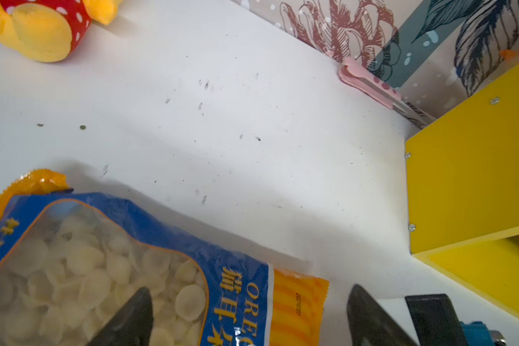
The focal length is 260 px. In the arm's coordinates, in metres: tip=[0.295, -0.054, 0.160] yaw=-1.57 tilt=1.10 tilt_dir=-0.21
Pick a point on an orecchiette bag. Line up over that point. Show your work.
Orecchiette bag: at (58, 255)
Going straight down, the gripper lands at: (190, 316)
Gap right in the image ≈ -0.085 m
Gap up in the image ≈ 0.029 m
Image right, in the arm's axes = (cos(yaw), sin(yaw)) = (cos(-1.57), sin(-1.57)) = (0.001, -1.000)
Image up, in the arm's axes = (-sin(yaw), cos(yaw)) = (1.000, 0.001)
Move = gap right × image right + gap up × image up = -0.085 × (0.001, -1.000) + 0.029 × (1.000, 0.001) = (0.029, 0.085) m
Target = tip + move = (0.295, -0.054) + (0.029, 0.085) = (0.324, 0.031) m
Distance to move = √(0.029² + 0.085²) = 0.090 m
Lined up to begin with (within 0.02 m)? 0.090 ≥ 0.02, so no
